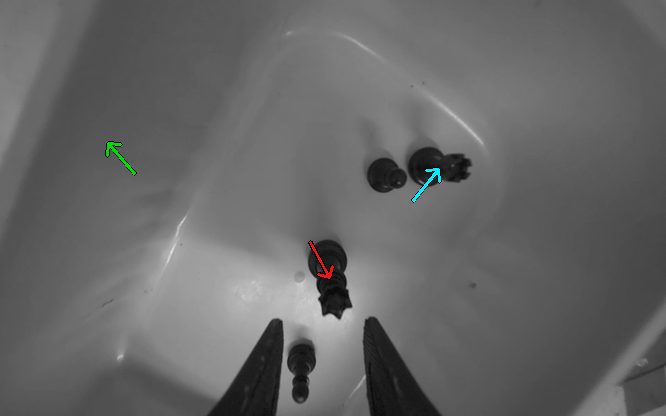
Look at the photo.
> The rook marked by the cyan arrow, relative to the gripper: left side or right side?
Right
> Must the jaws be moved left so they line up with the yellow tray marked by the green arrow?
Yes
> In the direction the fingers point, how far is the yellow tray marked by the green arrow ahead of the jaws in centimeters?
0.6 cm
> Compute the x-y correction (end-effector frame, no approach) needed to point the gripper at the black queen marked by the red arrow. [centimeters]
Right by 0.3 cm / up by 1.8 cm
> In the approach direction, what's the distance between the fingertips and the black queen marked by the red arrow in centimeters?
1.2 cm
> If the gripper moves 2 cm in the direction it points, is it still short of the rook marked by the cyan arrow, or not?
Yes
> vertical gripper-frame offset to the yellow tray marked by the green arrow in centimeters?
Up by 7.1 cm
